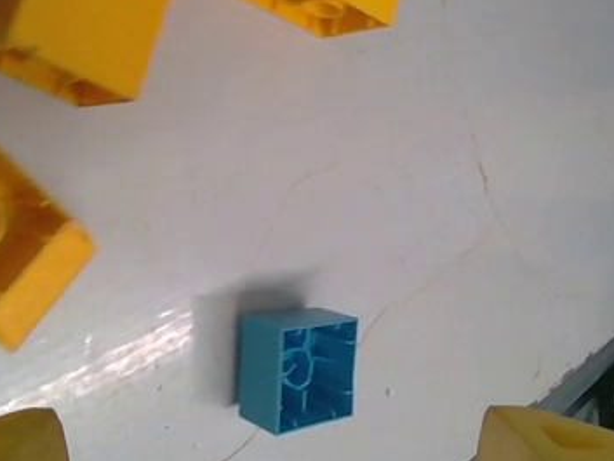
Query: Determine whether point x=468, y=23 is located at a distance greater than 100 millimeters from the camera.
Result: yes
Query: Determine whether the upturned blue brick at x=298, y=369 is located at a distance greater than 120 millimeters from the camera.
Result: yes
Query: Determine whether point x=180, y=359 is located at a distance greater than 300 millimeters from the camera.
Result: no
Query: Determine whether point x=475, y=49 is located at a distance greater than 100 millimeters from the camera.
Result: yes
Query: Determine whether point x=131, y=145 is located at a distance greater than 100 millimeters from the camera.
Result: yes
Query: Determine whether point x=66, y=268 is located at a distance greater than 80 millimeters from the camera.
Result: yes
